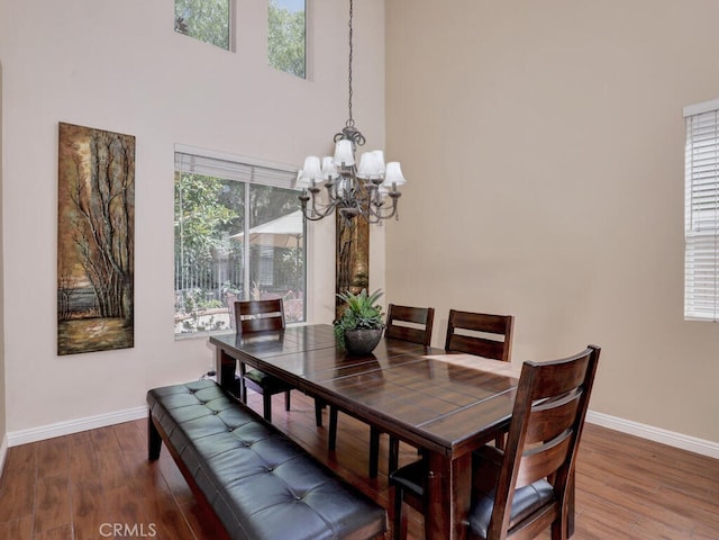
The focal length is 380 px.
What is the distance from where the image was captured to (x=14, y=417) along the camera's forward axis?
2.69 meters

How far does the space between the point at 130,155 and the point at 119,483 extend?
7.89 ft

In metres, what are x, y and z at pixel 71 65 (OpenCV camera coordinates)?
(-2.20, -1.56, 2.91)

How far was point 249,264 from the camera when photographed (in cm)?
397

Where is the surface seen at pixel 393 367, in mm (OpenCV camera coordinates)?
(176, 499, 1962)

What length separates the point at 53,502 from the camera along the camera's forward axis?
2.01 metres

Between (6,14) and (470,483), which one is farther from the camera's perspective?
(6,14)

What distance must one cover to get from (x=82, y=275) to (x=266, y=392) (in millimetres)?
1700

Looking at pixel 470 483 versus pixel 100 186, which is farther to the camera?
pixel 100 186

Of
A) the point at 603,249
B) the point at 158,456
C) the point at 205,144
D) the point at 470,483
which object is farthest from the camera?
the point at 205,144

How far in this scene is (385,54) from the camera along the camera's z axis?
4.92m

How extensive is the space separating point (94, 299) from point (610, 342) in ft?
13.2

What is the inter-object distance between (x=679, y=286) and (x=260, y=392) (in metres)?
3.00

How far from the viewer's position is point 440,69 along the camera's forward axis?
418cm

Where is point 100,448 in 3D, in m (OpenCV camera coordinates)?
(-1.79, 1.23, 2.64)

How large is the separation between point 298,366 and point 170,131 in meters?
2.60

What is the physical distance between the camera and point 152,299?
3279mm

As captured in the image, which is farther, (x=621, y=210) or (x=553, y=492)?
(x=621, y=210)

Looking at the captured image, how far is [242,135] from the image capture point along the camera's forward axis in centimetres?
379

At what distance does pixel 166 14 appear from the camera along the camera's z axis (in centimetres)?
335

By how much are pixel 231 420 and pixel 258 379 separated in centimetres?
83

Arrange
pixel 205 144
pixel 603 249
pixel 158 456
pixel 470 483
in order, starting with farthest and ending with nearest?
pixel 205 144, pixel 603 249, pixel 158 456, pixel 470 483

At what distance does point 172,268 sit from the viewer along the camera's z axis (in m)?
3.38
